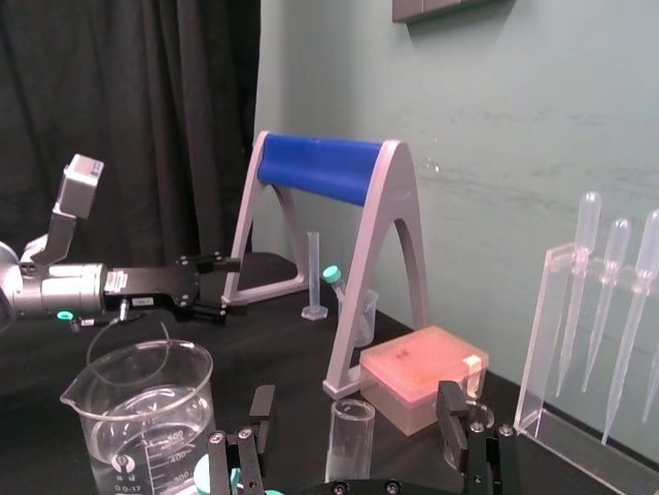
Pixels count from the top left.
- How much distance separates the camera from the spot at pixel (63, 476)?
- 34.6 centimetres
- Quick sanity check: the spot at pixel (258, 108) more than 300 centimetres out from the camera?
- No
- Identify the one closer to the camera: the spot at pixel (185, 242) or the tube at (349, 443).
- The tube at (349, 443)
